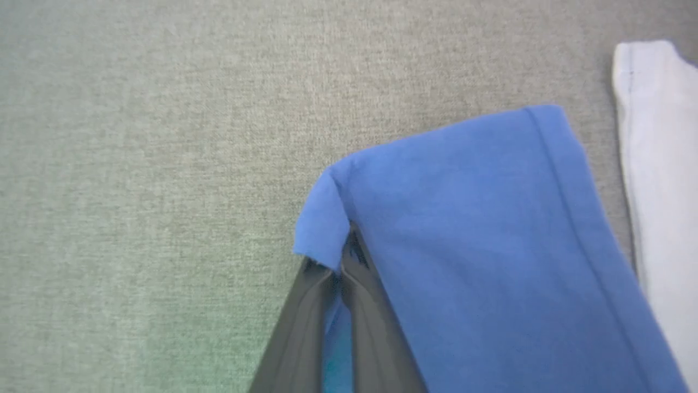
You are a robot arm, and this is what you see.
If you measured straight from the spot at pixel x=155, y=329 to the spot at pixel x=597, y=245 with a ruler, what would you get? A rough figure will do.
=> 0.18 m
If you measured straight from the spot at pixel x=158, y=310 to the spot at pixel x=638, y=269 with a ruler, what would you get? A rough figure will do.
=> 0.19 m
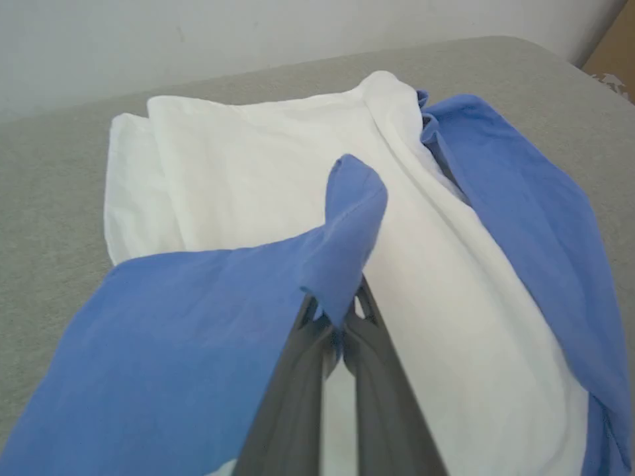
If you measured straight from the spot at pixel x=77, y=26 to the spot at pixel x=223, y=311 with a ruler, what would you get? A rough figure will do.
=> 0.44 m
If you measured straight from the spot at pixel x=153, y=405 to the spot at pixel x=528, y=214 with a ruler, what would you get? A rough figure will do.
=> 0.28 m
